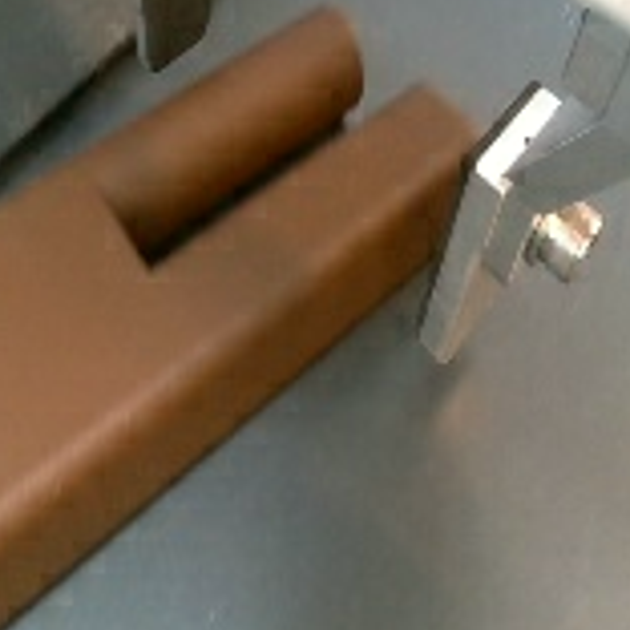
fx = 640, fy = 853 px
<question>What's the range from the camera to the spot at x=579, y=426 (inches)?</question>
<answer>About 5.4 in.</answer>
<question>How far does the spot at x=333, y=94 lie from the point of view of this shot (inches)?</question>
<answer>About 6.5 in from the camera.</answer>
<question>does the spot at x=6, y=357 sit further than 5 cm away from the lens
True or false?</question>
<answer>true</answer>
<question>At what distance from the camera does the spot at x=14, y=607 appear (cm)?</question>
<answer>Approximately 11.0 cm.</answer>
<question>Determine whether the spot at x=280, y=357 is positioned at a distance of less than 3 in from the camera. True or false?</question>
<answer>false</answer>
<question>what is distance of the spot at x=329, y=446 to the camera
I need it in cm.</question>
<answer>Around 13.3 cm.</answer>
